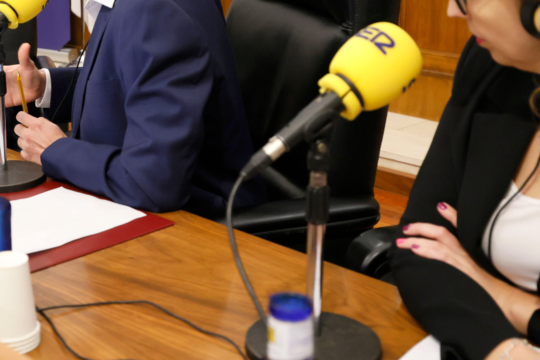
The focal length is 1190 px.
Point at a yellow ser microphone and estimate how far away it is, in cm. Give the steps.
Position in the image: (350, 88)
Opposite edges: (244, 175), (411, 37)
Span in the image = sqrt((411 - 244)^2 + (175 - 37)^2) = 217 px
True span: about 20.7 cm
Depth = focal length * true span / span in the image = 1190 * 20.7 / 217 = 113.5 cm
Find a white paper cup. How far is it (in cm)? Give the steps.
Position in the image: (10, 301)
Opposite edges: (2, 251), (18, 352)
Span in the image = sqrt((18 - 2)^2 + (352 - 251)^2) = 102 px
True span: about 10.0 cm
Depth = focal length * true span / span in the image = 1190 * 10.0 / 102 = 116.7 cm
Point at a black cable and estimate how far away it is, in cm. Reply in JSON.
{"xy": [518, 191], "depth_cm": 137.8}
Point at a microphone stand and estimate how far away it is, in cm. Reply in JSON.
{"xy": [4, 166], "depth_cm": 167.8}
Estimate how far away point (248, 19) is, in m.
1.957
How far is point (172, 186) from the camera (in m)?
1.537
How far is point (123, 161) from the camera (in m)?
1.564
